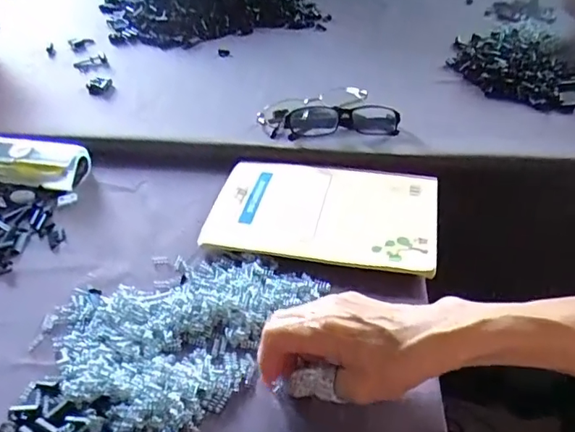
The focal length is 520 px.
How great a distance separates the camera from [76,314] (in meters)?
0.42

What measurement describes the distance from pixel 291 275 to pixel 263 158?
0.560 feet

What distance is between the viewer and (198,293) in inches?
16.69

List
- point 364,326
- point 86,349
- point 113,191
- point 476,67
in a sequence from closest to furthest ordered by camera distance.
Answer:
point 364,326 → point 86,349 → point 113,191 → point 476,67

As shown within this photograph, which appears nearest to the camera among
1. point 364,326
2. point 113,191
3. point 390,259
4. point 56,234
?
point 364,326

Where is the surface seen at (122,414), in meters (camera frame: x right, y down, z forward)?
(-0.106, 0.128, 0.343)

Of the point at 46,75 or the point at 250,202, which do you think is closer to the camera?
the point at 250,202

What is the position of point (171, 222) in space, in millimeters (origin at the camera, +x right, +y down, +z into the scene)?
(-110, 7, 509)

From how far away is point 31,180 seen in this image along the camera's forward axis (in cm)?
56.4

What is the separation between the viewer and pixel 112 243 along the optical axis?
0.49 m

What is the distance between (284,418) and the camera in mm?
342

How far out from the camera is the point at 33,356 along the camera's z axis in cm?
39.7

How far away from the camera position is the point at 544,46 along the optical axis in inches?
29.26

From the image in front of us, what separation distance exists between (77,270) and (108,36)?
0.50 meters

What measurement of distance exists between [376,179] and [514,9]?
1.777 ft

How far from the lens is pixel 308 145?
0.57 metres

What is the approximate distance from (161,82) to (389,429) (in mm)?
561

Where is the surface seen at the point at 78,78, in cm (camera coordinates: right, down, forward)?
(-28.0, -18.4, 72.3)

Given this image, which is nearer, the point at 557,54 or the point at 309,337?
the point at 309,337

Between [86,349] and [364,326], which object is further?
[86,349]

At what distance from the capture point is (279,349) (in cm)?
33.3

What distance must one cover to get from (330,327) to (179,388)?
11.6 cm

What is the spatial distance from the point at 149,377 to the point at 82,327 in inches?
3.13
